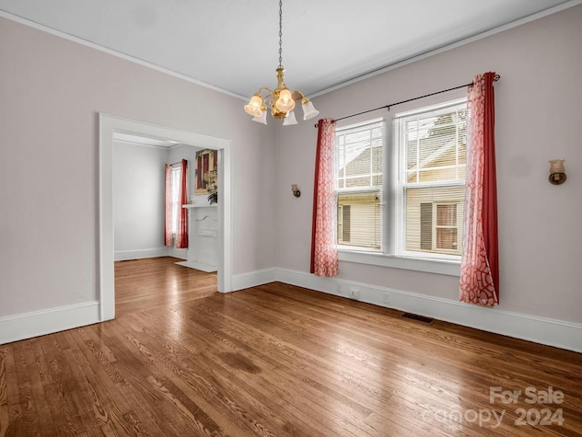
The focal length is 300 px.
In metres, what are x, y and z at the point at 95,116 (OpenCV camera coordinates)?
(-2.14, -1.12, 3.24)

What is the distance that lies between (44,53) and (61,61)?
13 cm

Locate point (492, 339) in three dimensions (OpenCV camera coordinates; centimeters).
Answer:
(191, 115, 282)

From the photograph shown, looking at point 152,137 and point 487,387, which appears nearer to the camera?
point 487,387

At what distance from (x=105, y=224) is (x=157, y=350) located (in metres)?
1.60

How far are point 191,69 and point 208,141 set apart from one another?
3.02ft

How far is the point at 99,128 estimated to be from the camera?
10.7 feet

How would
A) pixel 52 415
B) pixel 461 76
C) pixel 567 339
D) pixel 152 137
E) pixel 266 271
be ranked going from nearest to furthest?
pixel 52 415, pixel 567 339, pixel 461 76, pixel 152 137, pixel 266 271

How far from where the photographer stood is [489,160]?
290cm

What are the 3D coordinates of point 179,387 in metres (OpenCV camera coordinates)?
(-0.76, 1.15, 2.01)

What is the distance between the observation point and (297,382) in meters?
2.09

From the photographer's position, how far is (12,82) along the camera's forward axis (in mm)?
2772

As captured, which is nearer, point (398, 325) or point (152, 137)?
point (398, 325)

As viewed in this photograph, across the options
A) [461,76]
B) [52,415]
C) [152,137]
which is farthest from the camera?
[152,137]

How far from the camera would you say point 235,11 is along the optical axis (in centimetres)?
273

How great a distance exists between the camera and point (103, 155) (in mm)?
3297

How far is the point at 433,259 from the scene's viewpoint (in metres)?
3.39

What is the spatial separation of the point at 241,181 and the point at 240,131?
2.59ft

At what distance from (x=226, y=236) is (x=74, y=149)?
216 cm

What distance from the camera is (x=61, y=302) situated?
9.93 ft

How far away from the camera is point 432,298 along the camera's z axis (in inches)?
134

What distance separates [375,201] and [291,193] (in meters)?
1.50

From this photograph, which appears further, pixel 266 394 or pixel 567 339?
pixel 567 339
